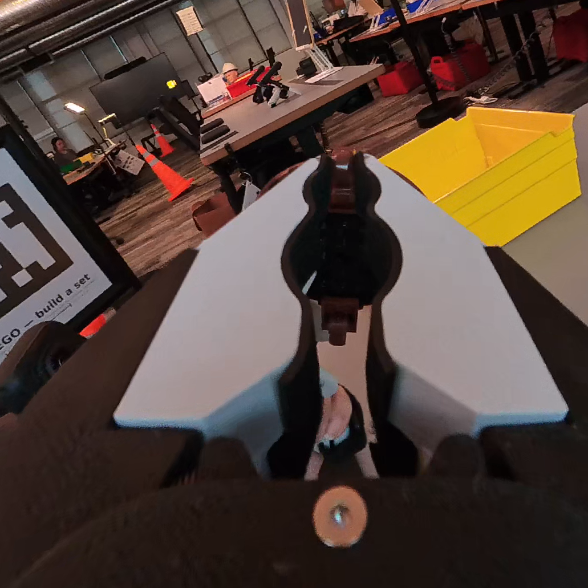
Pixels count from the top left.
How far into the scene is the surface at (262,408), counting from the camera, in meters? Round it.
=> 0.07
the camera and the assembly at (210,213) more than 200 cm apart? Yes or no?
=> Yes
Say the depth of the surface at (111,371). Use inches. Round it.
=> 3
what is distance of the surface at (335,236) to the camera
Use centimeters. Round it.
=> 16
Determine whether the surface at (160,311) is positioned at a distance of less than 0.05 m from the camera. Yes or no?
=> No
